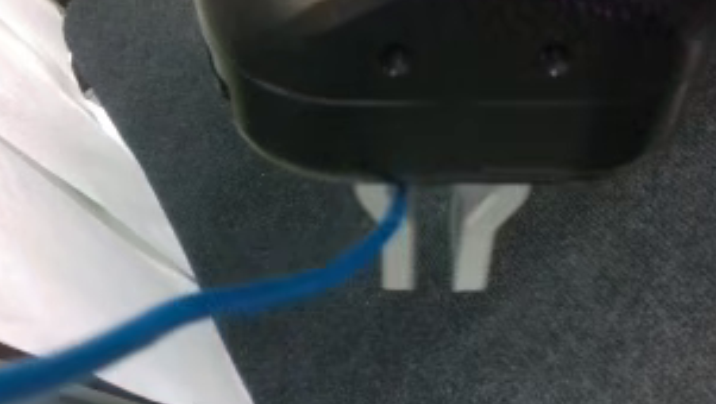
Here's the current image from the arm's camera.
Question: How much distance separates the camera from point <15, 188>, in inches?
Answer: It's about 17.9 in away.

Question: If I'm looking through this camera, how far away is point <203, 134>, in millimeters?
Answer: Roughly 774 mm.

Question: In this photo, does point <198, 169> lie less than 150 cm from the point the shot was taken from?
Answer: yes

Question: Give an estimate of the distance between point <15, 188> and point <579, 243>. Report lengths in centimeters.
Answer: Close to 37.8 cm.

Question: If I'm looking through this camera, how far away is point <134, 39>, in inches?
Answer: Its depth is about 33.4 in.

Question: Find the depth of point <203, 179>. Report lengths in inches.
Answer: Point <203, 179> sits about 29.2 in away.

